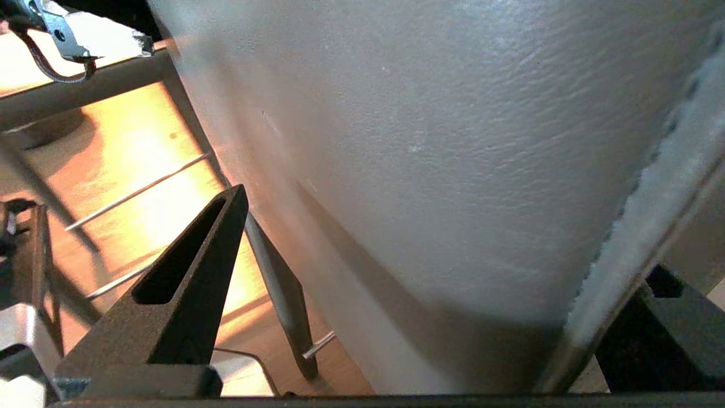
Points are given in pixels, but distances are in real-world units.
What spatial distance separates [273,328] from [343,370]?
0.194 meters

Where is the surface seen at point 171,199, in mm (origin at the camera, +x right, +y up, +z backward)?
(-632, 21, -1187)

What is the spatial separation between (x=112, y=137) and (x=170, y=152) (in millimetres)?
345

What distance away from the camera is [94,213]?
1.165 m

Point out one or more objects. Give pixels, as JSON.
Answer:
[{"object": "padding", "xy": [452, 170]}]

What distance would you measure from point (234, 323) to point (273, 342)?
114 millimetres

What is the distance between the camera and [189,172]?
128.5cm

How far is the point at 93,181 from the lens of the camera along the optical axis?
130.0 centimetres

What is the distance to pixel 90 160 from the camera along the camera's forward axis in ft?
4.613

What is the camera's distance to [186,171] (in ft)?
4.239

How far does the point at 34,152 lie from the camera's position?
149.5cm

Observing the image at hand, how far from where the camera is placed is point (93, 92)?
575 millimetres

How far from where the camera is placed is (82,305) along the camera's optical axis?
0.853 m

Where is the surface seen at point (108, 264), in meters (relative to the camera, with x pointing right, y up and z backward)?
(-0.719, -0.163, -1.015)
